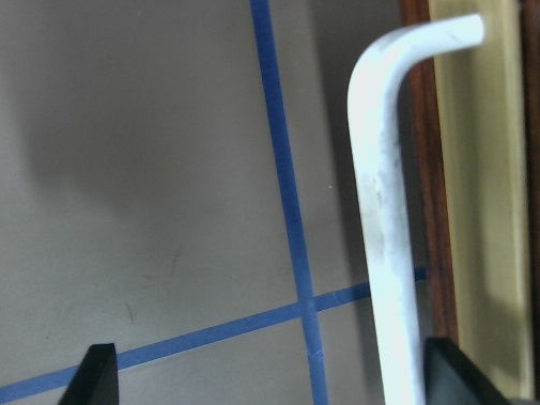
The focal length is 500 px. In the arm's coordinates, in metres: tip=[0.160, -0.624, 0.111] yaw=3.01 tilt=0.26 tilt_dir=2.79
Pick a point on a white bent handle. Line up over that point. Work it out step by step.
White bent handle: at (384, 64)
Where the gripper would land: (197, 245)
Gap right in the image ≈ 0.029 m
Gap up in the image ≈ 0.090 m
Image right, in the arm's axes = (cos(yaw), sin(yaw)) = (cos(3.01), sin(3.01)) = (-0.991, 0.131)
Image up, in the arm's axes = (-sin(yaw), cos(yaw)) = (-0.131, -0.991)
Move = gap right × image right + gap up × image up = 0.029 × (-0.991, 0.131) + 0.090 × (-0.131, -0.991) = (-0.041, -0.085) m
New position = tip + move = (0.160, -0.624) + (-0.041, -0.085) = (0.119, -0.709) m
Distance to move = √((-0.041)² + (-0.085)²) = 0.094 m
Lined up before moving (within 0.02 m)? 0.094 ≥ 0.02, so no
